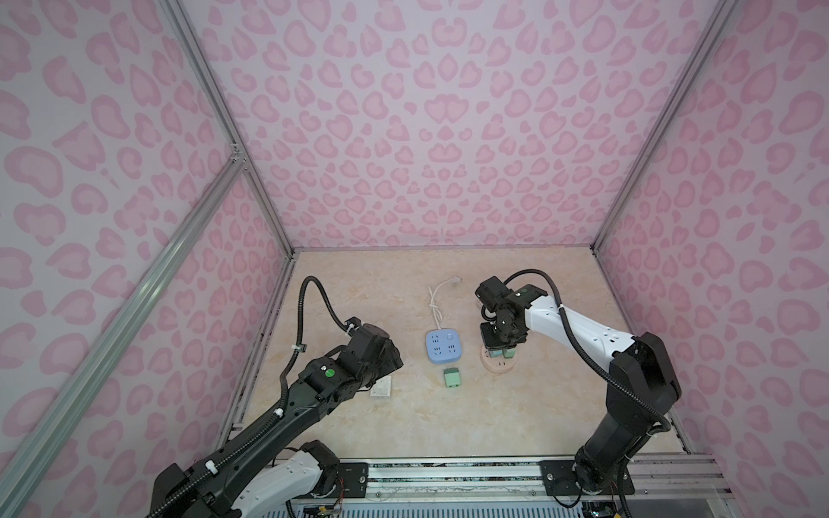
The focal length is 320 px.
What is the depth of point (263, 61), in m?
0.792
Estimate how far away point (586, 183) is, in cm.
105.7
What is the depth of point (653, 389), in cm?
48.4
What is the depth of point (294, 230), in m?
1.199
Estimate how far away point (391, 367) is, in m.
0.695
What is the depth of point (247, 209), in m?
1.014
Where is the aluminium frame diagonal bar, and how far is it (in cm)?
(117, 331), 55.9 cm
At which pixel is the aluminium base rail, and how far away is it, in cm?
(516, 479), 76.4 cm
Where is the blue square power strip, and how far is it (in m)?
(443, 345), 0.940 m
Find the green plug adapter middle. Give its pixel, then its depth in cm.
(452, 379), 88.9 cm
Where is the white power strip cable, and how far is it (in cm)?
(456, 279), 111.3 cm
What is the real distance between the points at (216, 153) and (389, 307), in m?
0.652
